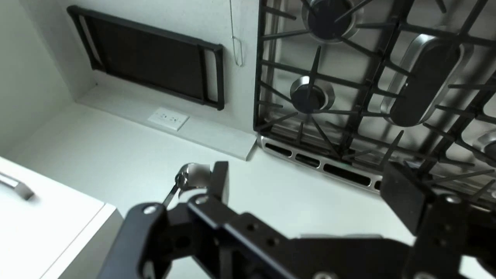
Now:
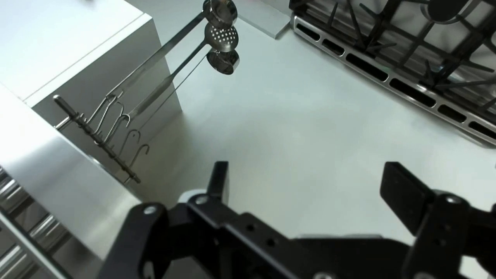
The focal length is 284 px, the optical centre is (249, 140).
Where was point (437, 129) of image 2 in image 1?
hidden
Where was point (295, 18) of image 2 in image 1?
[262, 137]
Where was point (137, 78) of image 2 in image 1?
out of view
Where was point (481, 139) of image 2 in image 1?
hidden
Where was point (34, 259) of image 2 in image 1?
out of view
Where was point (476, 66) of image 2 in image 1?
[455, 162]
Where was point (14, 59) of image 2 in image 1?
out of view
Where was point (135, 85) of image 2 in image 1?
out of view
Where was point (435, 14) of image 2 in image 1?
[398, 122]
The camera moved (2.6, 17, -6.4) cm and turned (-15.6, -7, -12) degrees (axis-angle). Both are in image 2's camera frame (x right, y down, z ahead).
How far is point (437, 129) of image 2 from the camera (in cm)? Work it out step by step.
Match in image 1: hidden, so can't triangulate
Estimated depth: about 85.1 cm
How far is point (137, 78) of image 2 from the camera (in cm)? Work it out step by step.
Match in image 1: out of view, so can't triangulate
Estimated depth: about 46.8 cm
